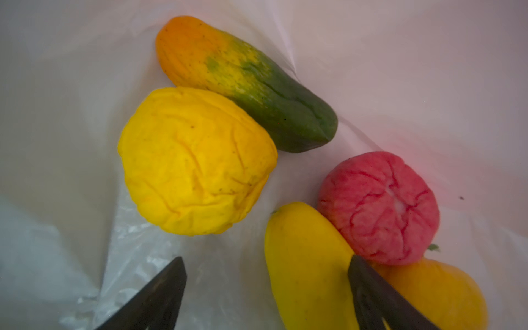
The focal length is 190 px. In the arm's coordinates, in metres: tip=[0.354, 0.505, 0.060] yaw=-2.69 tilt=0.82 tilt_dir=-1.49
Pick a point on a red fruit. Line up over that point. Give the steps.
Red fruit: at (378, 204)
Going straight down, the gripper lands at: (245, 255)
Gap right in the image ~ 0.069 m
Gap up in the image ~ 0.032 m
Image right, in the arm's axes = (cos(yaw), sin(yaw)) = (cos(-2.69), sin(-2.69)) = (-0.900, -0.436)
Image up, in the arm's axes = (-sin(yaw), cos(yaw)) = (0.436, -0.900)
Move = gap right * image right + gap up * image up = 0.069 * (-0.900, -0.436) + 0.032 * (0.436, -0.900) = (-0.048, -0.059) m
Target = tip + move = (0.354, 0.505) + (-0.048, -0.059) = (0.306, 0.446) m
Length of the move = sqrt((-0.048)**2 + (-0.059)**2) = 0.076 m
Lined up before moving (within 0.02 m)? 0.076 >= 0.02, so no
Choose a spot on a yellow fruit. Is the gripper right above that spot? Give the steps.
Yellow fruit: at (198, 154)
Going straight down, the gripper lands at: (245, 255)
Gap right in the image ~ -0.038 m
Gap up in the image ~ 0.045 m
Image right, in the arm's axes = (cos(yaw), sin(yaw)) = (cos(-2.69), sin(-2.69)) = (-0.900, -0.436)
Image up, in the arm's axes = (-sin(yaw), cos(yaw)) = (0.436, -0.900)
Move = gap right * image right + gap up * image up = -0.038 * (-0.900, -0.436) + 0.045 * (0.436, -0.900) = (0.054, -0.024) m
Target = tip + move = (0.354, 0.505) + (0.054, -0.024) = (0.408, 0.481) m
Length of the move = sqrt(0.054**2 + (-0.024)**2) = 0.059 m
Lined up (within 0.02 m)? 0.059 >= 0.02, so no
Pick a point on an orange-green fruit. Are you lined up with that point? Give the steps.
Orange-green fruit: at (206, 60)
Going straight down, the gripper lands at: (245, 255)
Gap right in the image ~ -0.039 m
Gap up in the image ~ 0.105 m
Image right, in the arm's axes = (cos(yaw), sin(yaw)) = (cos(-2.69), sin(-2.69)) = (-0.900, -0.436)
Image up, in the arm's axes = (-sin(yaw), cos(yaw)) = (0.436, -0.900)
Move = gap right * image right + gap up * image up = -0.039 * (-0.900, -0.436) + 0.105 * (0.436, -0.900) = (0.081, -0.077) m
Target = tip + move = (0.354, 0.505) + (0.081, -0.077) = (0.435, 0.428) m
Length of the move = sqrt(0.081**2 + (-0.077)**2) = 0.112 m
Lined up (within 0.02 m)? 0.112 >= 0.02, so no
